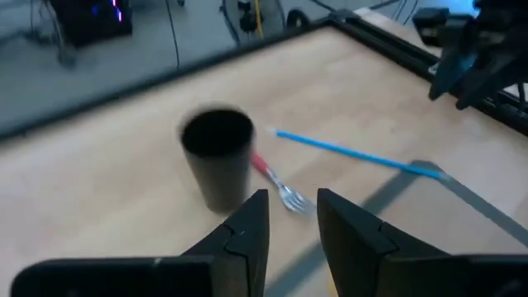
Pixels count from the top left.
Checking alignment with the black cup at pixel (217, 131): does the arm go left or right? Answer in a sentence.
In this image, the black cup at pixel (217, 131) sits on the gripper's left.
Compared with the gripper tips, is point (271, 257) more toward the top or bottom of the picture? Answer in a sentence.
Point (271, 257) is closer to the bottom edge than the gripper tips.
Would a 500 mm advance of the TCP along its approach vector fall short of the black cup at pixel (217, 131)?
no
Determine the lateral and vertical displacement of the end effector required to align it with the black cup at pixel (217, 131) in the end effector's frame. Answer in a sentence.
The sideways and vertical offset from the gripper's axis to the black cup at pixel (217, 131) is 67 mm left and 28 mm down.
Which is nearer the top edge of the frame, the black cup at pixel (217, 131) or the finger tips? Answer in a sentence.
The black cup at pixel (217, 131) is nearer the top of the frame than the finger tips.
